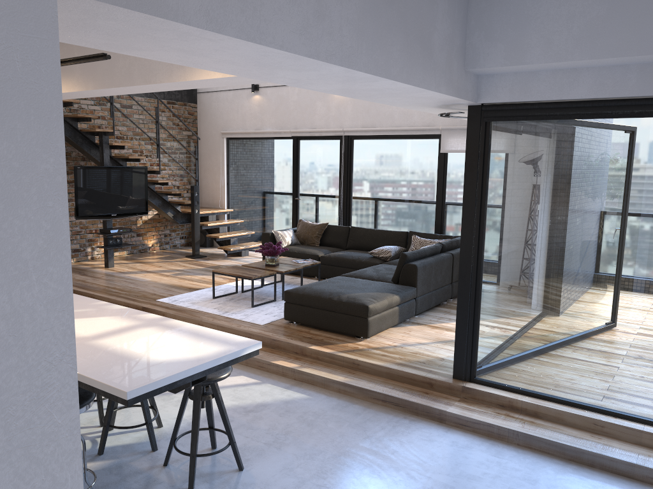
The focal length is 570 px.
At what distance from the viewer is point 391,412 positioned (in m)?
4.20

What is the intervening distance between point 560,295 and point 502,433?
1.02 m

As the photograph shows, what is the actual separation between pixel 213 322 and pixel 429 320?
7.35ft

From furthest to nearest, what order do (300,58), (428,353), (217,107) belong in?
(217,107), (428,353), (300,58)

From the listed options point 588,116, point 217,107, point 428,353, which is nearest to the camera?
point 588,116

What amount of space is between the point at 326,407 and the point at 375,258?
11.4 ft

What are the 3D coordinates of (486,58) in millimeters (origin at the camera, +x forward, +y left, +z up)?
(3541, -1004, 1219)

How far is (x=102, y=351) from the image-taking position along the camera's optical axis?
108 inches

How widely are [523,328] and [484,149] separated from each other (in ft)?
4.30

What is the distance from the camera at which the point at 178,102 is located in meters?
10.2

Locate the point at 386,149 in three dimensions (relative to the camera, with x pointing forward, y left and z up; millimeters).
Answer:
(8544, -901, 1572)

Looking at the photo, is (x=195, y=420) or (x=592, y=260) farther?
(x=592, y=260)

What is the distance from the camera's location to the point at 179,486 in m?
3.20

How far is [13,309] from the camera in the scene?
624 millimetres

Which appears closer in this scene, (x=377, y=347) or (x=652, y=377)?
(x=652, y=377)

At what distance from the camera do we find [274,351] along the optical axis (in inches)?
205

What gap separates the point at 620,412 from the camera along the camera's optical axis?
12.3 feet

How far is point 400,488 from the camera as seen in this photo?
3.23 meters

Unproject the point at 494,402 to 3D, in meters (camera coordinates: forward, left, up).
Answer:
(4.10, -1.22, -1.09)

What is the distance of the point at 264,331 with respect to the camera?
5.48 meters

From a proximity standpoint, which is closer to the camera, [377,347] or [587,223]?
[587,223]

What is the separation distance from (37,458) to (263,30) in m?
1.75

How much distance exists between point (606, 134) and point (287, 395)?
2.95 meters
